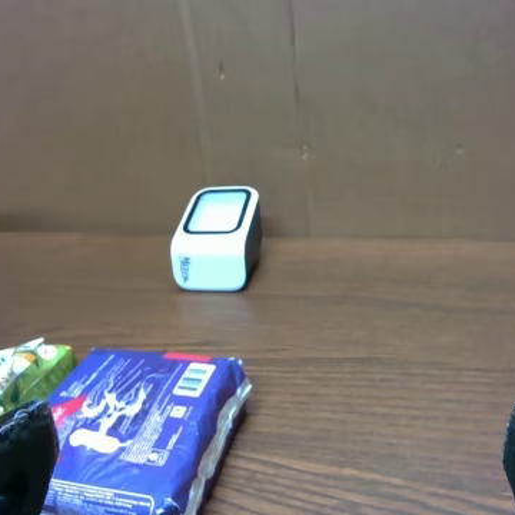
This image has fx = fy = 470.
Query: Towing the scanner at (x=213, y=238) and the pack at (x=146, y=421) away from the lens together, is the pack at (x=146, y=421) the trailing one? Answer in JSON.
Result: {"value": "yes"}
Query: Is the claim 'the pack at (x=146, y=421) is not on the right side of the photo' correct? Answer in JSON.
Result: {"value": "yes"}
Query: Suppose the photo is turned upside down. Does the scanner at (x=213, y=238) end up nearer the bottom than the pack at (x=146, y=421)? Answer in JSON.
Result: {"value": "yes"}
